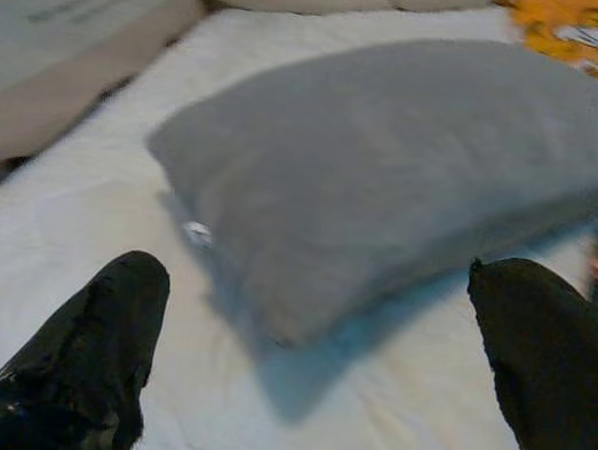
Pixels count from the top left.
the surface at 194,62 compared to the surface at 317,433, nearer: the surface at 317,433
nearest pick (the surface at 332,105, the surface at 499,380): the surface at 499,380
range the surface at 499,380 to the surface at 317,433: 0.208 m
